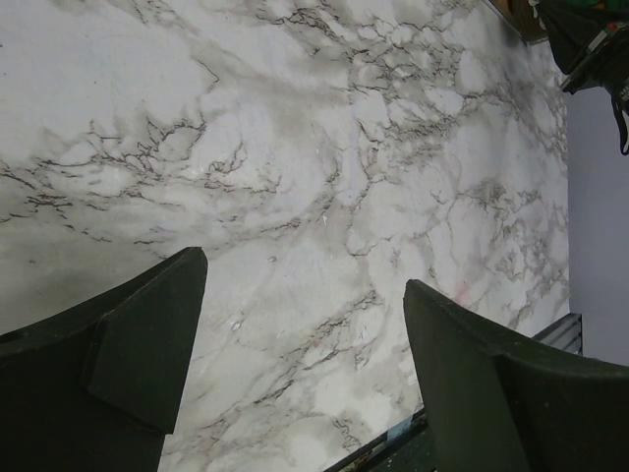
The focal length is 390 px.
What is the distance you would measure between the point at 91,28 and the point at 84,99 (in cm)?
3.2

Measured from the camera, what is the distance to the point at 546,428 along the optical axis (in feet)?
0.221

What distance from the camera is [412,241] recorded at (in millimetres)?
338

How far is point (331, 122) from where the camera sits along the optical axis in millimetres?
267

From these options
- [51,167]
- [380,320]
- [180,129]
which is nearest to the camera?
[51,167]

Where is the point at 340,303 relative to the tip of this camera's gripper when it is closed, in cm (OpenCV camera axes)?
(2.3, 2.6, 12.5)

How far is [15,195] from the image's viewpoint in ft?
0.483

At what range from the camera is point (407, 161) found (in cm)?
33.1

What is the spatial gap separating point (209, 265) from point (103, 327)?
12.1 centimetres

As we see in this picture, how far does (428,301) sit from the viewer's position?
4.92 inches

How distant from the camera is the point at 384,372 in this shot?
311 millimetres

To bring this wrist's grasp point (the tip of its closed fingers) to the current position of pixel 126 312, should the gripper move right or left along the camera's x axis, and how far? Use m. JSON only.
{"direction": "left", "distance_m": 0.041}

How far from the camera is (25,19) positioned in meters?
0.149

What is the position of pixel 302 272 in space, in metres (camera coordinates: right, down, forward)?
(-0.010, 0.021, 0.250)

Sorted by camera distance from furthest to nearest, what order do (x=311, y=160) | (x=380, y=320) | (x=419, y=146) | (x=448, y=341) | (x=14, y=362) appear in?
(x=419, y=146) → (x=380, y=320) → (x=311, y=160) → (x=448, y=341) → (x=14, y=362)

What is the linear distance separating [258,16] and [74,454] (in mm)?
231

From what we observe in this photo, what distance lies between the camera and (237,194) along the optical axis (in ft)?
0.707

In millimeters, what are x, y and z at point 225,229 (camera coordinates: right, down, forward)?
(-50, -6, 211)

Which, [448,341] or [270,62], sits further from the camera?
[270,62]

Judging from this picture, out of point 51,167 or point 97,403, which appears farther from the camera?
point 51,167

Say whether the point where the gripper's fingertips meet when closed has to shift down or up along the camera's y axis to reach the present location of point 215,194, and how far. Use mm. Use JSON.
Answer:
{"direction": "up", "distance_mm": 44}

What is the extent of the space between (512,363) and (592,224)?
0.752 m

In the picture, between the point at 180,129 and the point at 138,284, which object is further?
the point at 180,129

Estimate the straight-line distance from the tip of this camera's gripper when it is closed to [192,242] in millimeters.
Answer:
77

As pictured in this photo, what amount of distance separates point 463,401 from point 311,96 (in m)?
0.211

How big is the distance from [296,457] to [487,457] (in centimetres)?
19.0

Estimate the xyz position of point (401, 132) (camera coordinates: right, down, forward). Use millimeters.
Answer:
(71, -92, 325)
